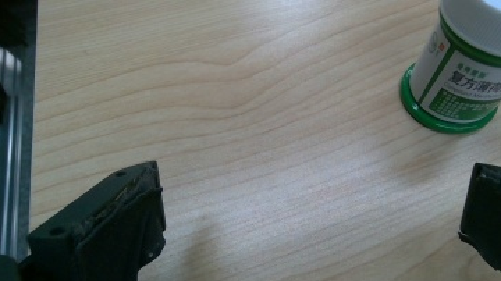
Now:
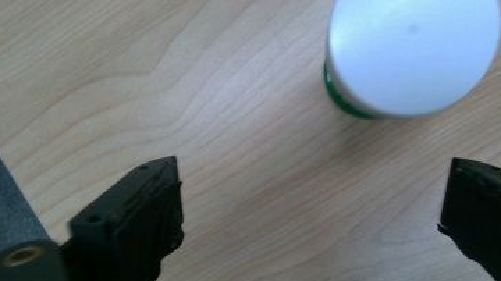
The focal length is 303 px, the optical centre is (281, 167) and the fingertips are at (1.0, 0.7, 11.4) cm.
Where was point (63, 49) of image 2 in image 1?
[156, 37]
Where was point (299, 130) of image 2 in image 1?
[372, 133]
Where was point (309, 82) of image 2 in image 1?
[386, 95]
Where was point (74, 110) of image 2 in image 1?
[139, 81]
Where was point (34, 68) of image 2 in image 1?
[120, 45]
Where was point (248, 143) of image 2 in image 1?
[313, 137]
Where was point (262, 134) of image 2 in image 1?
[331, 131]
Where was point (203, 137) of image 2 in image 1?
[266, 124]
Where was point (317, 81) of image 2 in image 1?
[394, 95]
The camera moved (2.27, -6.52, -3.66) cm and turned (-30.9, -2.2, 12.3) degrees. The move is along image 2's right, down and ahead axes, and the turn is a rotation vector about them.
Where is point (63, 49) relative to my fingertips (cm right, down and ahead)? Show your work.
Same point in image 1: (156, 37)
Lens distortion: small
Without the rotation = (156, 37) rotated by (30.9, 2.2, -12.3) degrees = (52, -187)
Disparity in y = -187 - 49 = -236 px
Pixels from centre = -187 - 167 = -354 px
Depth = (focal length × move down - pixels from centre × move ahead) / disparity = (303 × (-6.52) - (-354) × (-3.66)) / (-236) = (-1975.56 - 1295.64) / (-236) = -3271.2 / (-236) = 13.9 cm
Right of the camera = (x - centre x) × depth / focal length = (63 - 281) × 13.9 / 303 = -10.0 cm
Down from the camera = (y - centre y) × depth / focal length = (49 - 167) × 13.9 / 303 = -5.4 cm
From the fingertips = (right, down, depth) - fingertips = (-10.0, -5.4, 13.9) - (1.0, 0.7, 11.4) = (-11.0, -6.1, 2.5) cm
If I closed now, would that point be between the fingertips? no
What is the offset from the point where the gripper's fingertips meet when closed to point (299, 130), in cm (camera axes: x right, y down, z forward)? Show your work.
Same point in image 1: (372, 133)
Lens distortion: small
Without the rotation = (372, 133) rotated by (30.9, 2.2, -12.3) degrees = (379, -94)
Disparity in y = -94 - 130 = -224 px
Pixels from centre = -94 - 167 = -261 px
Depth = (focal length × move down - pixels from centre × move ahead) / disparity = (303 × (-6.52) - (-261) × (-3.66)) / (-224) = (-1975.56 - 955.26) / (-224) = -2930.82 / (-224) = 13.1 cm
Right of the camera = (x - centre x) × depth / focal length = (299 - 281) × 13.1 / 303 = 0.8 cm
Down from the camera = (y - centre y) × depth / focal length = (130 - 167) × 13.1 / 303 = -1.6 cm
From the fingertips = (right, down, depth) - fingertips = (0.8, -1.6, 13.1) - (1.0, 0.7, 11.4) = (-0.2, -2.3, 1.7) cm
If I closed now, would that point be between the fingertips? no
